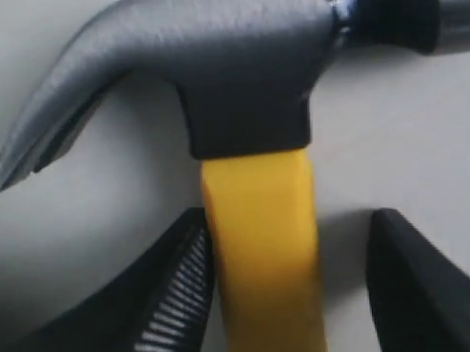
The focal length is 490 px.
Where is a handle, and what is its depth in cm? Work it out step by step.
Pixel: (259, 196)
Edge pixels: (217, 266), (318, 257)
Size in pixels = √((318 − 217)² + (266 − 257)²) = 101 px
Actual size ≈ 2.2 cm
Distance = focal length × actual size / size in pixels = 490 × 2.2 / 101 = 10.7 cm
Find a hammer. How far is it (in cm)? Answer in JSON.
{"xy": [244, 38], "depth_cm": 9.4}
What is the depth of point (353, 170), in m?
0.127
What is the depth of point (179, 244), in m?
0.095
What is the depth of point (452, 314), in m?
0.074
